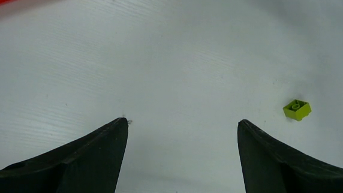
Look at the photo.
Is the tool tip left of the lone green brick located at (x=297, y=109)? Yes
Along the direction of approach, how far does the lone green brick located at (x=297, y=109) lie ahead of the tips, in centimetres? 16 cm
